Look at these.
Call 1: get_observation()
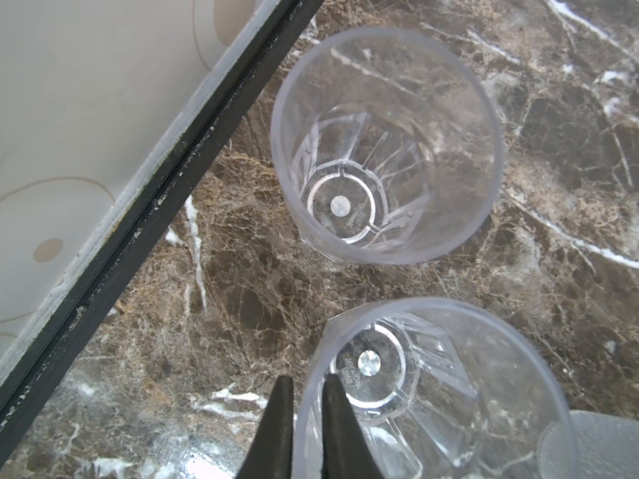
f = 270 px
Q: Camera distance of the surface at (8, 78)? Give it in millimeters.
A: 112 millimeters.
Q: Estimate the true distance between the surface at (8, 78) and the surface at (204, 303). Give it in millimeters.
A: 133 millimeters.
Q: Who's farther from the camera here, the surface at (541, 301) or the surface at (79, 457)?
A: The surface at (541, 301).
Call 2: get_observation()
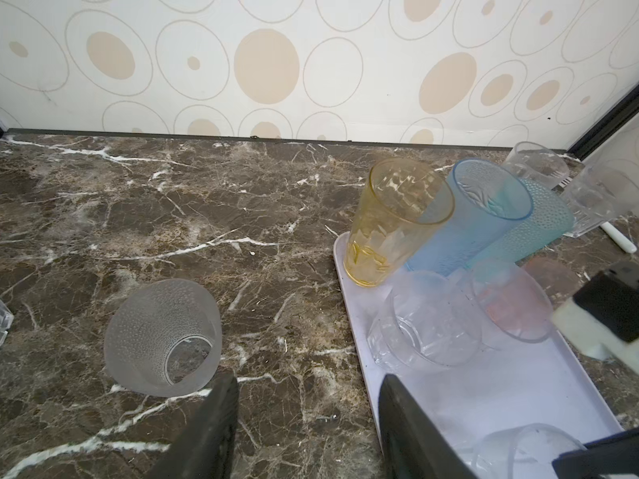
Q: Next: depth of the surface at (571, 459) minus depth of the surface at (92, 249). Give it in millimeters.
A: -123 millimeters.
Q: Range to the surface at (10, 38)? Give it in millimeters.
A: 334 millimeters.
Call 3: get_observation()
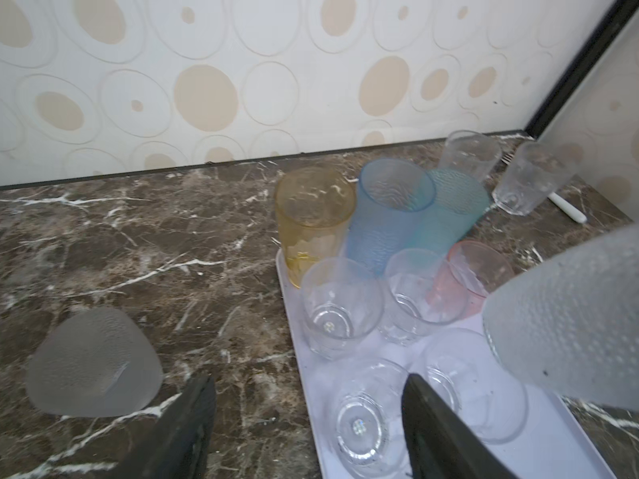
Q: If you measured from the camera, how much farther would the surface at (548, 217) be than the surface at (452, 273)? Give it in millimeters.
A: 195 millimeters.
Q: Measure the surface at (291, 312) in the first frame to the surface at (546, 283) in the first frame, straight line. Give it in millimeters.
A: 176 millimeters.
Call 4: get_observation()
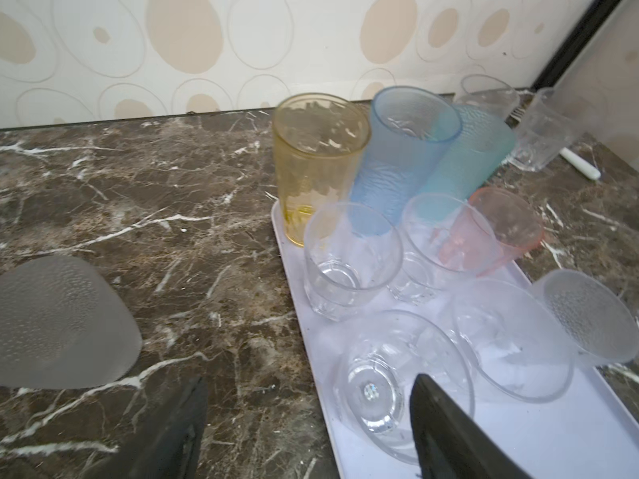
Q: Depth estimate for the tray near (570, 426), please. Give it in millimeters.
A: 256 millimeters.
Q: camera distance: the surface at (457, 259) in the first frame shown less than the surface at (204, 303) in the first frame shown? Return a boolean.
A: False
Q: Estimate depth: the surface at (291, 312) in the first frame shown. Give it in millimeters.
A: 169 millimeters.
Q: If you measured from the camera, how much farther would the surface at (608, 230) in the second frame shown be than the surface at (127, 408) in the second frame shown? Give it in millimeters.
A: 272 millimeters.
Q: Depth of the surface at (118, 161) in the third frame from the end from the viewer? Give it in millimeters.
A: 392 millimeters.
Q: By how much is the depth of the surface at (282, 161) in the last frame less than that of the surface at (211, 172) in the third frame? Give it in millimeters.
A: 269 millimeters.
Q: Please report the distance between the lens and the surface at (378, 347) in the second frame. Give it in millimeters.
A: 301 millimeters.
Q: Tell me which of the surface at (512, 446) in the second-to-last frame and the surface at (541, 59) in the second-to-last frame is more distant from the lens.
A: The surface at (541, 59) in the second-to-last frame.
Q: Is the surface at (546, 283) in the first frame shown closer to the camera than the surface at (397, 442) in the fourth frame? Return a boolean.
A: True
